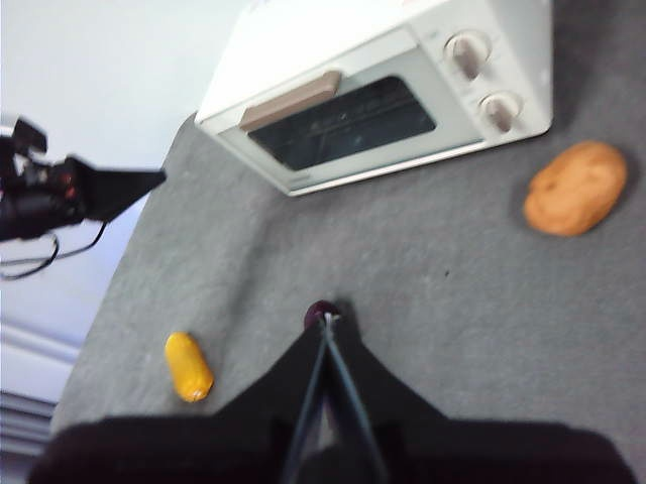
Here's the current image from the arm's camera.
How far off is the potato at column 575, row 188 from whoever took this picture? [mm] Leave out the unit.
380
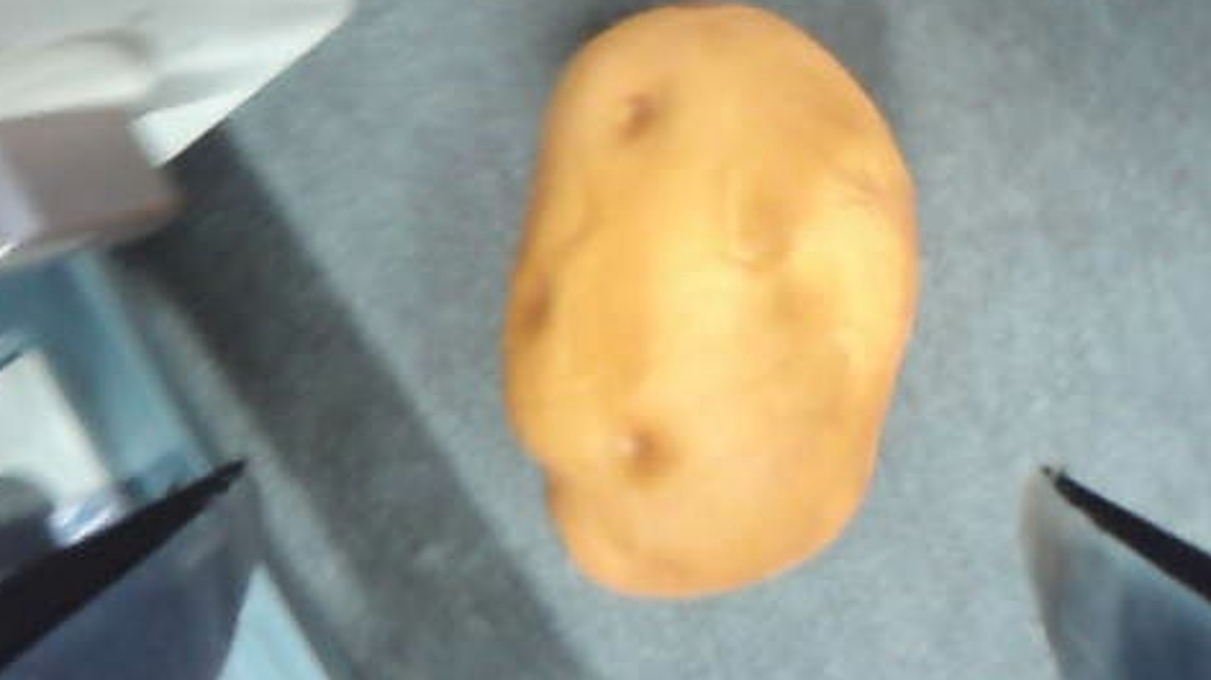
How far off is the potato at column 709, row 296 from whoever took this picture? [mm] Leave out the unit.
163
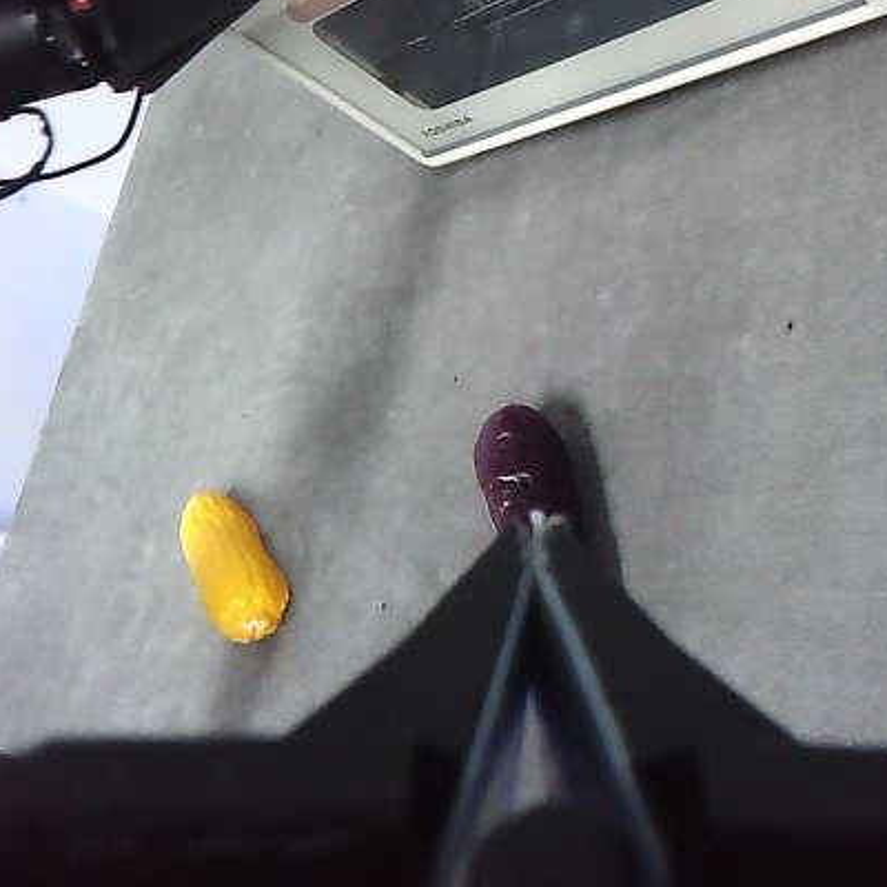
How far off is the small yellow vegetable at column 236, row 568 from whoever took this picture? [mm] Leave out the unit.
610
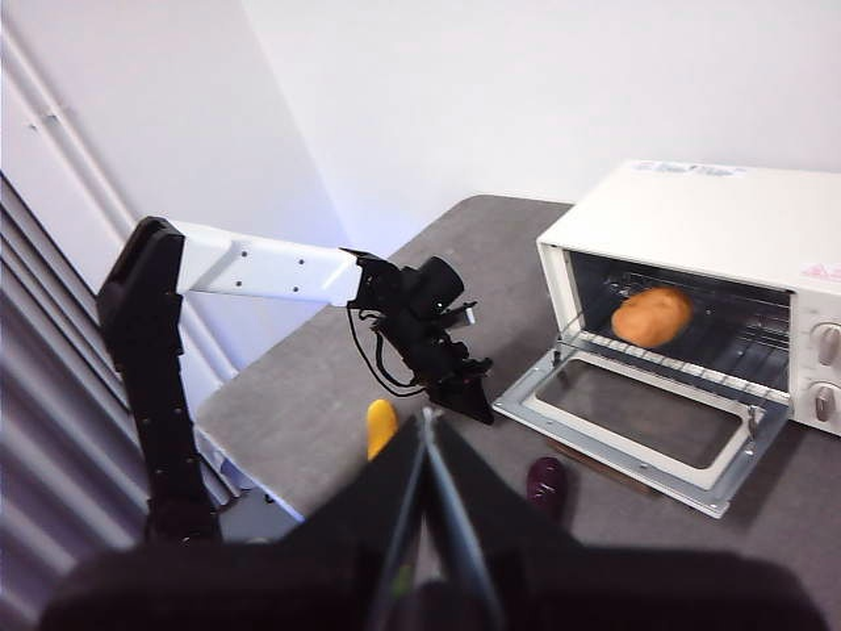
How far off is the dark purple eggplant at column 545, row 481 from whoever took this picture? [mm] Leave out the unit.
656
